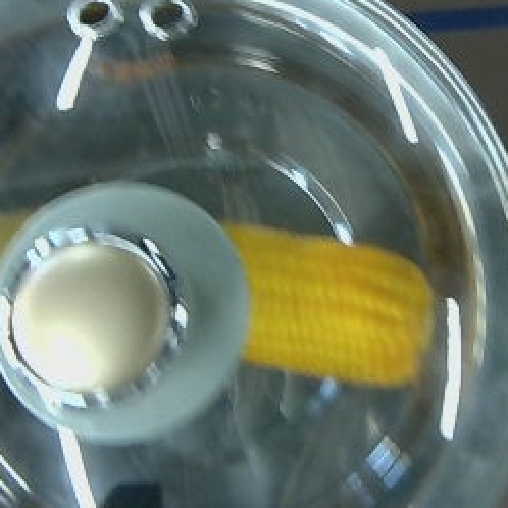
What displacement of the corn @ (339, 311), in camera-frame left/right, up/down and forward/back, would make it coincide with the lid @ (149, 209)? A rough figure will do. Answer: left: 0.05 m, then up: 0.04 m, then back: 0.08 m
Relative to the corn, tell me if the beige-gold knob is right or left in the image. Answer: left
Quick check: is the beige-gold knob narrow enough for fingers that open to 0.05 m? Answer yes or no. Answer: yes
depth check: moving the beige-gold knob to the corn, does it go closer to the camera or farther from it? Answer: farther
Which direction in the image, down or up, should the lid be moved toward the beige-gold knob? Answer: down
